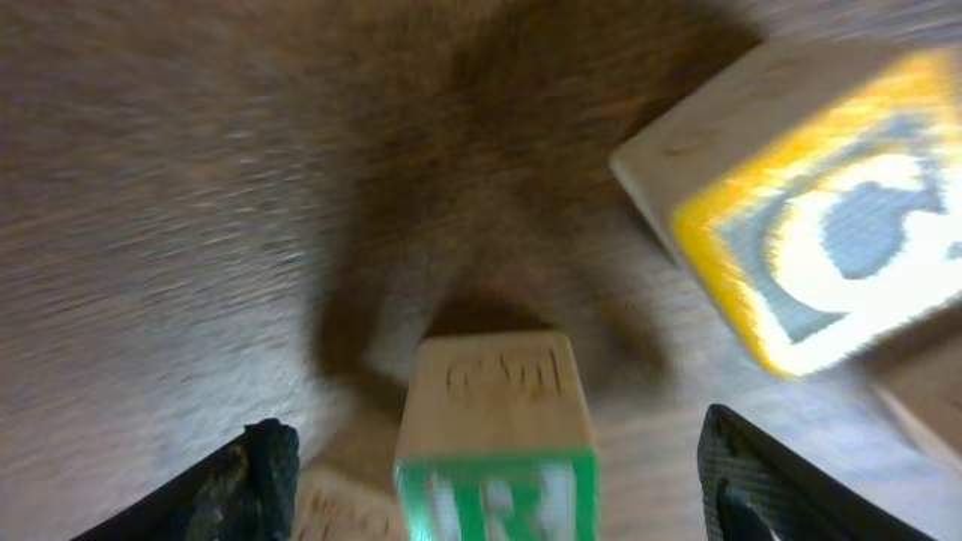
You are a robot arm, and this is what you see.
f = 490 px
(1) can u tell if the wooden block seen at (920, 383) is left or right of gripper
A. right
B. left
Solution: A. right
